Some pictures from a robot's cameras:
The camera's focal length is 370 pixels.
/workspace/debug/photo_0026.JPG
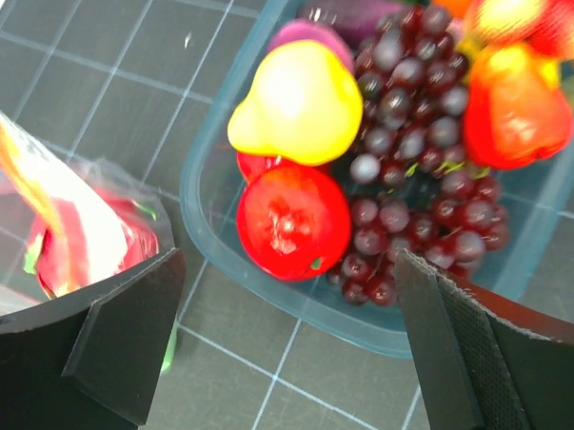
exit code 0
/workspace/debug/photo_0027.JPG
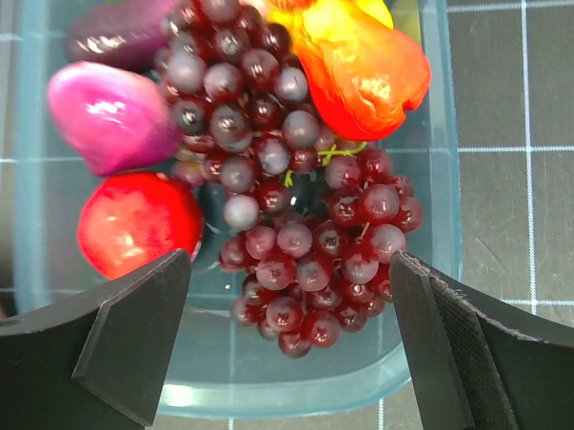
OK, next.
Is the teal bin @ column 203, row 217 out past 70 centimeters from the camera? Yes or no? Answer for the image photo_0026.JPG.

no

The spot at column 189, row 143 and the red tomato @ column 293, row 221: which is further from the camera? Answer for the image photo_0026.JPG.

the spot at column 189, row 143

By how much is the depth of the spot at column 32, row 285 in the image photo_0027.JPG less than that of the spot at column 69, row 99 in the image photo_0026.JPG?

22.0 centimeters

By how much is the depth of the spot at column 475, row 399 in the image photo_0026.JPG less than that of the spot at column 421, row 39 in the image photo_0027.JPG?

11.5 centimeters

